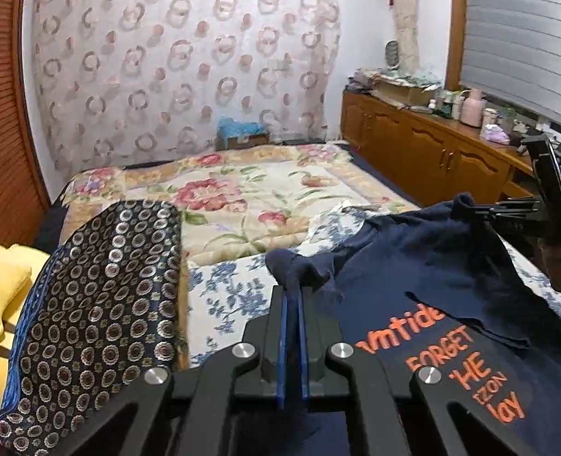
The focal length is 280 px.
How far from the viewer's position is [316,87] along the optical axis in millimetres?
1961

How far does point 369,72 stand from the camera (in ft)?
5.690

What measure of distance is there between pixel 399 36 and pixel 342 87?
0.658 metres

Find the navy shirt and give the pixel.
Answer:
(442,284)

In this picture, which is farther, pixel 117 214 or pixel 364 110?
pixel 364 110

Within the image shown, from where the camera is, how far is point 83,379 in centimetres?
15.3

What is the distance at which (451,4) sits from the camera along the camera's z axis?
1.190 m

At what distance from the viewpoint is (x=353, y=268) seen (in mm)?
348

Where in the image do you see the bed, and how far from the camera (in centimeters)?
[258, 188], 112.2 centimeters

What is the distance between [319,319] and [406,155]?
5.936 feet

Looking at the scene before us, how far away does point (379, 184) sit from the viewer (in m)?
1.180

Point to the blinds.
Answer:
(548, 31)

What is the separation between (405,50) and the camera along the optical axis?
1657 millimetres

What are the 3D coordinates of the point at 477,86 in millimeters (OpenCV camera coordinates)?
(1308, -947, 1374)

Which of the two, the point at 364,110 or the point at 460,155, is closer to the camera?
the point at 460,155

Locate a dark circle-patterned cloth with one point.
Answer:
(102, 284)

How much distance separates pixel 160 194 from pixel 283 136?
1.276 m

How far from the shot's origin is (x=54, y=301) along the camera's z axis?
206 mm

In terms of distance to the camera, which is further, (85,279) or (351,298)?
(351,298)

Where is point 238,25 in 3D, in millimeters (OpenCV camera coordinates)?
(-304, -1378, 1558)

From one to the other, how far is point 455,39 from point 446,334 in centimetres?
202.7
